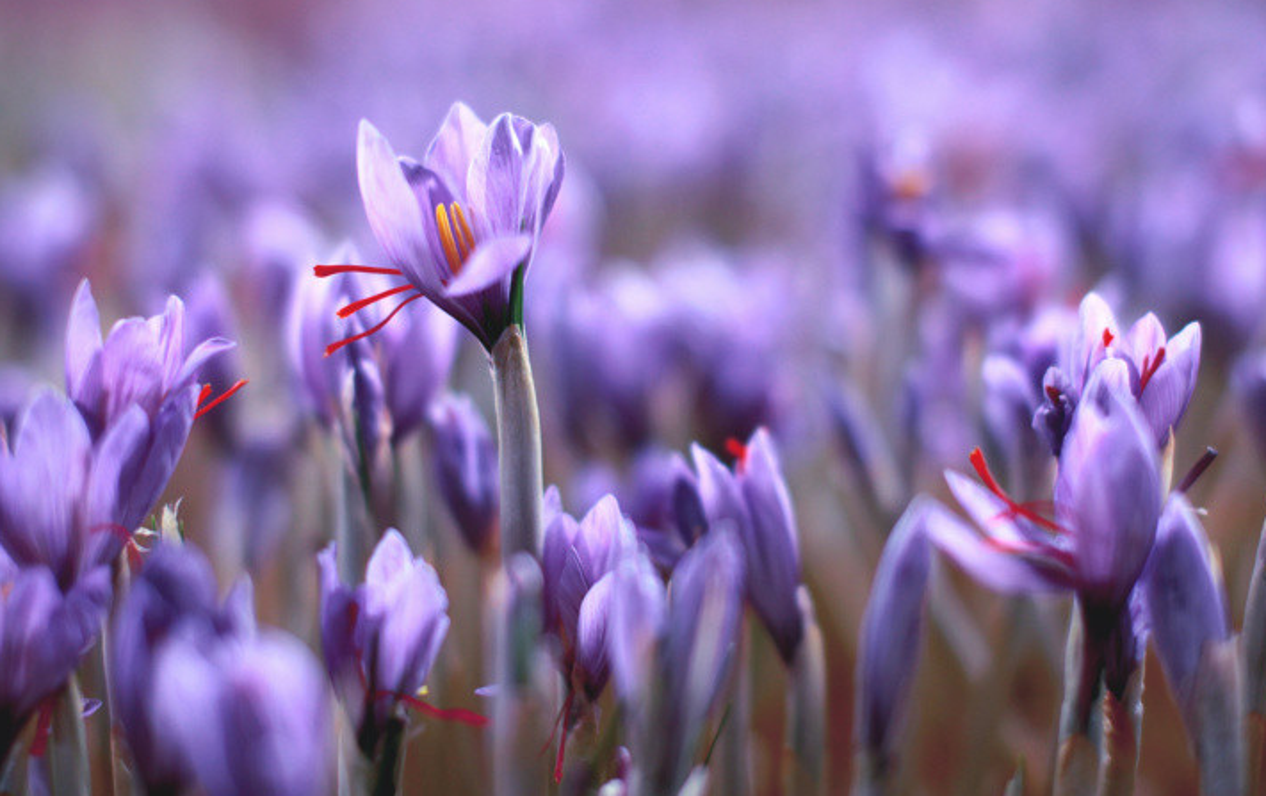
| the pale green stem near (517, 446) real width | 0.7 centimetres. |
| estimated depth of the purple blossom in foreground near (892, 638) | 27.4 centimetres. |
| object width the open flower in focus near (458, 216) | 3.2 centimetres. |
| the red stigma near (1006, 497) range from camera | 28.0 centimetres. |
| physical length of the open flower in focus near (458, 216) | 4.8 centimetres. |
